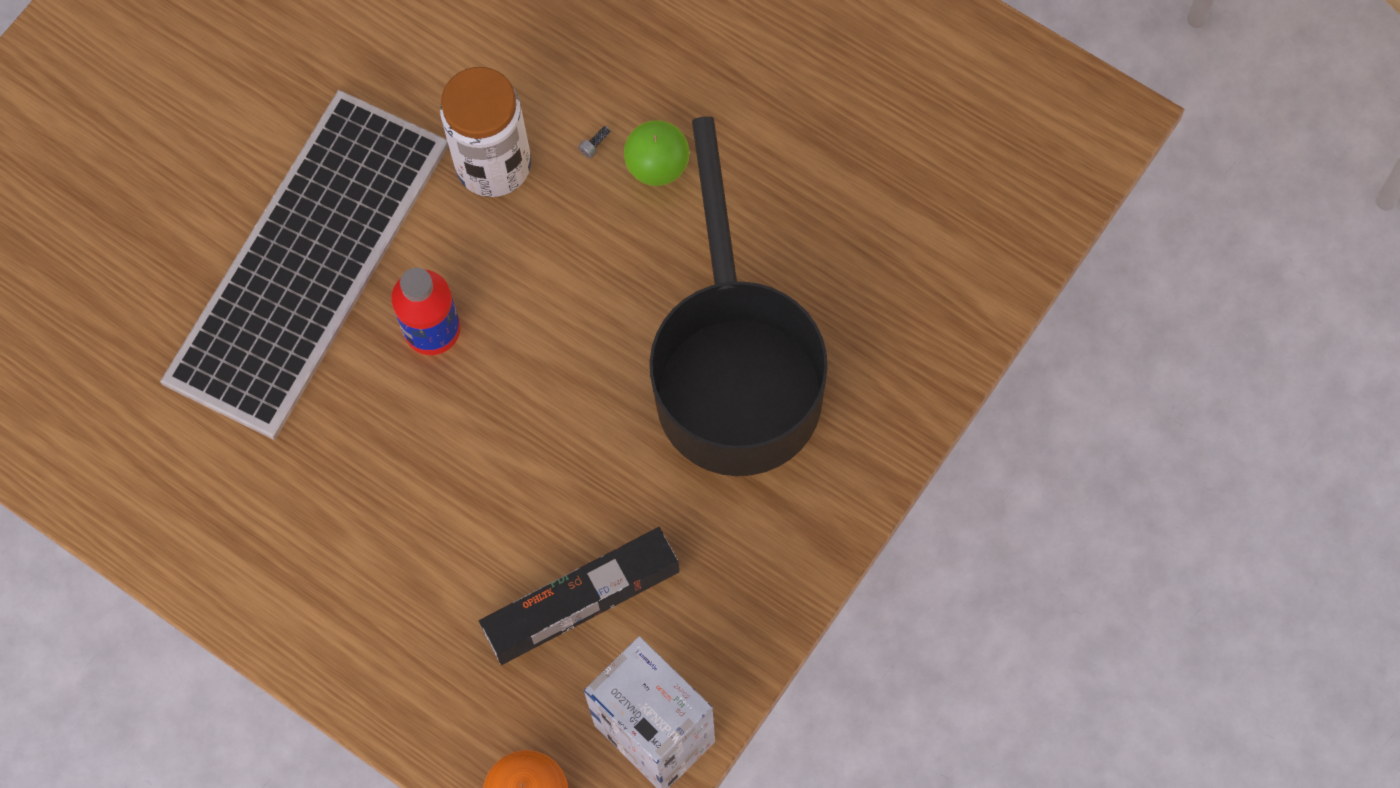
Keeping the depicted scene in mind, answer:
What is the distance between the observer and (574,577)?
234.6 centimetres

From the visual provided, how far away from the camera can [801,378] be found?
2450 mm

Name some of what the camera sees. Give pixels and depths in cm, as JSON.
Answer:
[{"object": "bottle", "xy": [426, 311], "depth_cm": 238.1}, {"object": "pot", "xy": [735, 356], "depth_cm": 245.9}]

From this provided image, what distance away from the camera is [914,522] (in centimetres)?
334.7

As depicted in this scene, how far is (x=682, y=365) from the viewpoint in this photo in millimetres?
2458

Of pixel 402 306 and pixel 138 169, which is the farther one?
pixel 138 169

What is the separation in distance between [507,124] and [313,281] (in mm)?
265

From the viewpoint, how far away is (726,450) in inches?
92.17

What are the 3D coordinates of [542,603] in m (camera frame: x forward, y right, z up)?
(2.339, -0.149, -0.198)

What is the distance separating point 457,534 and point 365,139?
1.408ft

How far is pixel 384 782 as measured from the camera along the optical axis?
10.651ft

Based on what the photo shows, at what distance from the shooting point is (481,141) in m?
2.401

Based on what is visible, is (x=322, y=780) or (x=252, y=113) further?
(x=322, y=780)

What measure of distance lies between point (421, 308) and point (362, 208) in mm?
183

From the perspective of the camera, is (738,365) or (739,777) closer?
(738,365)

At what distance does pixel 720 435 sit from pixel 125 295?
620 millimetres

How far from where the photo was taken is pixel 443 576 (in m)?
2.396

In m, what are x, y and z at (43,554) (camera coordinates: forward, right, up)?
(3.360, -0.891, -0.218)
